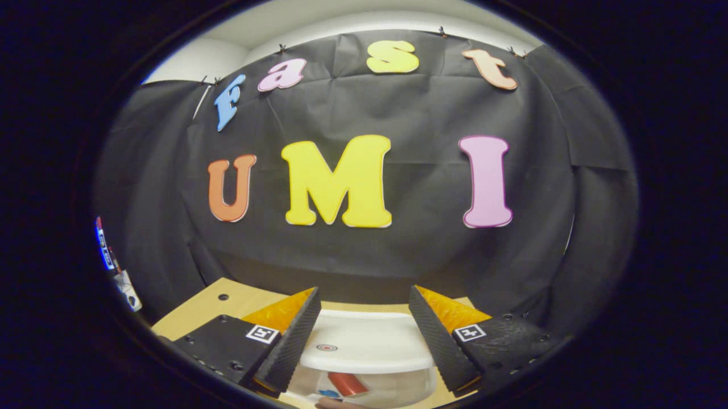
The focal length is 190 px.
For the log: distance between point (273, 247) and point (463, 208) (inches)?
25.6 inches.
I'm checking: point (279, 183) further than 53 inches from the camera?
No.
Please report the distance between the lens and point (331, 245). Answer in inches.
22.3 inches.
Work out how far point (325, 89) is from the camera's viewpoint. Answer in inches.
19.1 inches.
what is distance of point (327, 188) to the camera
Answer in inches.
20.9 inches.
